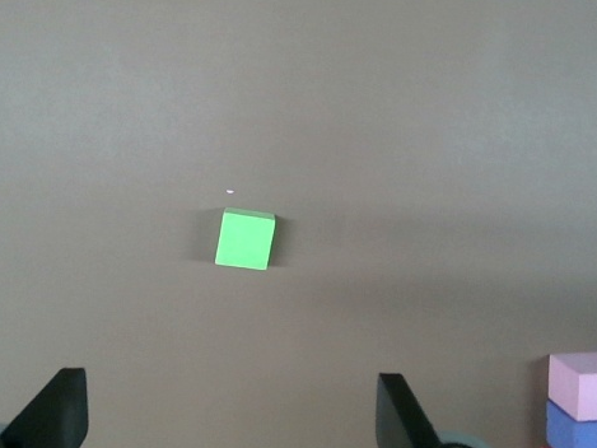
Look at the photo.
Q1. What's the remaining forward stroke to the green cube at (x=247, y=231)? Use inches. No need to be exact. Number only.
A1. 16

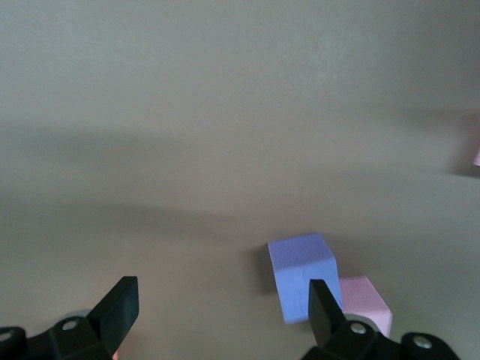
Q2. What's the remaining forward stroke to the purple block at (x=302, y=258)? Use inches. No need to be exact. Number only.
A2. 4

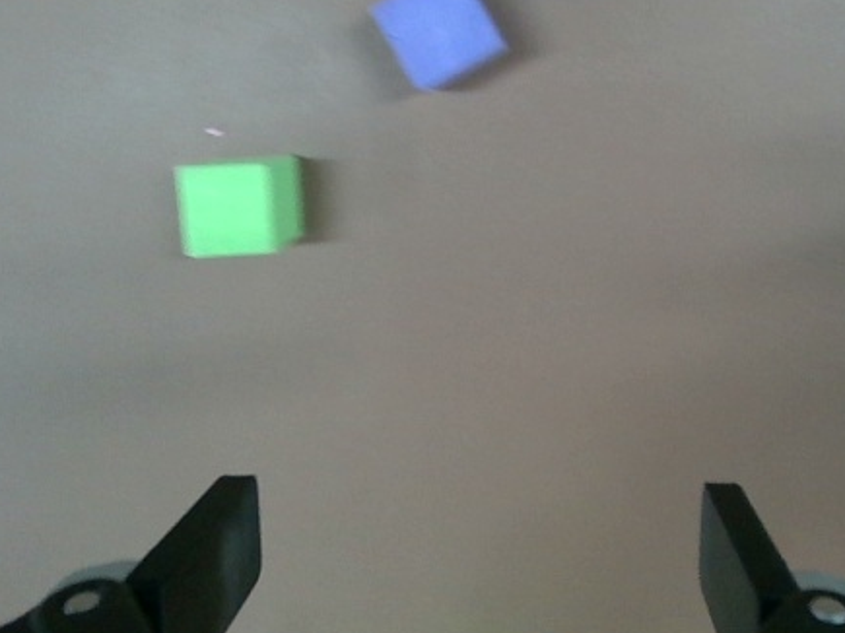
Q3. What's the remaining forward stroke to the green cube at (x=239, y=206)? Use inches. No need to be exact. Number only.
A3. 13

